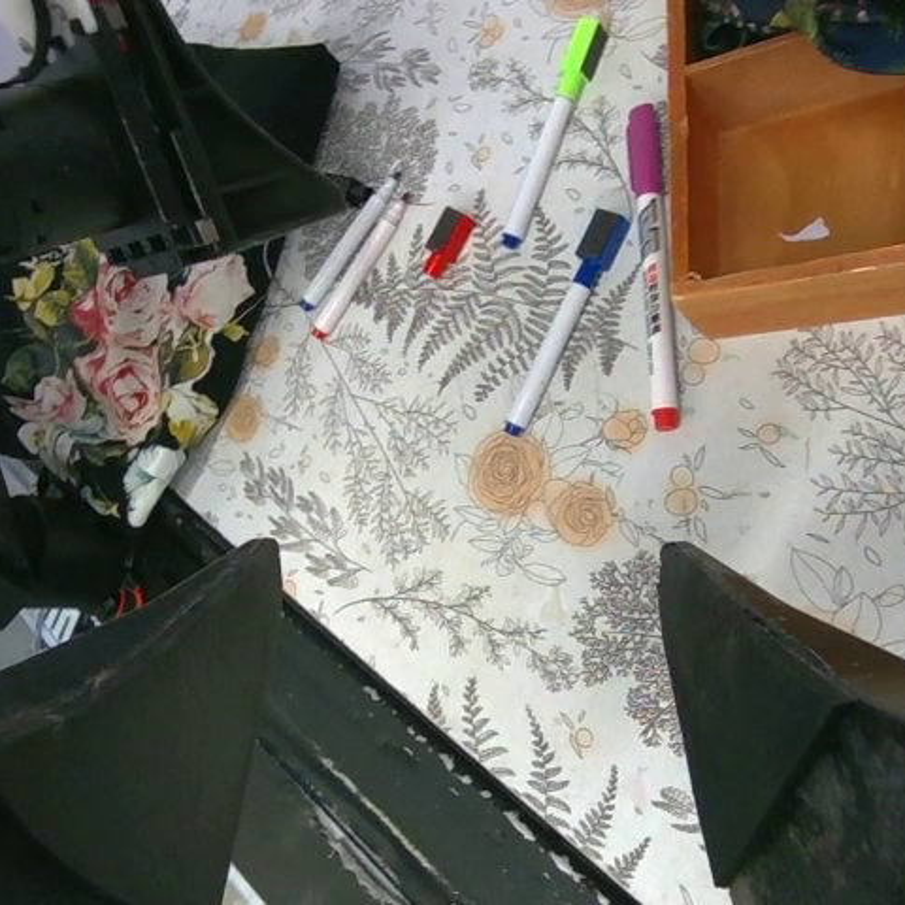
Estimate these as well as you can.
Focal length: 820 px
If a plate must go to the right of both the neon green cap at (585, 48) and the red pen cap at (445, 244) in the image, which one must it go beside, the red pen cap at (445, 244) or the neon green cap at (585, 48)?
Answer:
the neon green cap
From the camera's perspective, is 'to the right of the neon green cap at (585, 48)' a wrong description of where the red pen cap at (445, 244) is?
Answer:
yes
